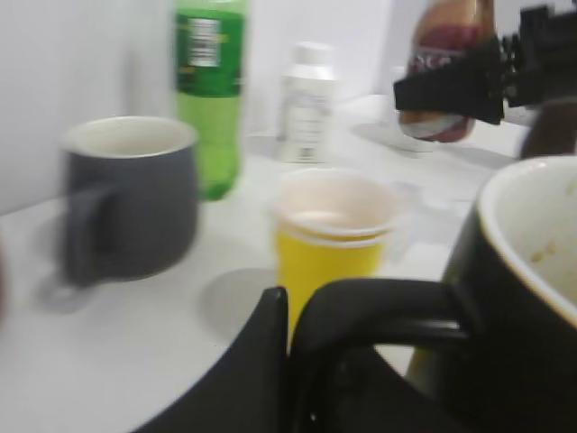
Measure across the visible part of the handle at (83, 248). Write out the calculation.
Actual size ≈ 5.4 cm
Edges: (78, 286), (91, 188)
Size in pixels = √((91 - 78)² + (286 - 188)²) = 99 px
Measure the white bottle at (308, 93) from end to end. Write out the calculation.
Actual size ≈ 12.2 cm
Edges: (303, 161), (313, 43)
Size in pixels = √((313 - 303)² + (161 - 43)²) = 118 px
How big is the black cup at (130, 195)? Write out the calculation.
Actual size ≈ 11.6 cm
Edges: (130, 117), (130, 279)
Size in pixels = 279 - 117 = 162 px
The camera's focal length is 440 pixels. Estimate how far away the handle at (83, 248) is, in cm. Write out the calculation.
Depth = focal length × actual size / size in pixels = 440 × 5.4 / 99 = 24.0 cm
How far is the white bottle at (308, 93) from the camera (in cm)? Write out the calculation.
Depth = focal length × actual size / size in pixels = 440 × 12.2 / 118 = 45.5 cm
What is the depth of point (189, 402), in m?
0.07
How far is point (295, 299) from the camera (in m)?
0.23
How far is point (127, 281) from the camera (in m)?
0.29
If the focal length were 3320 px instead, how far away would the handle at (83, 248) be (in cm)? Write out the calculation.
Depth = focal length × actual size / size in pixels = 3320 × 5.4 / 99 = 181.1 cm
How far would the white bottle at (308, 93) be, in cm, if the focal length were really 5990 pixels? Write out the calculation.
Depth = focal length × actual size / size in pixels = 5990 × 12.2 / 118 = 619.3 cm
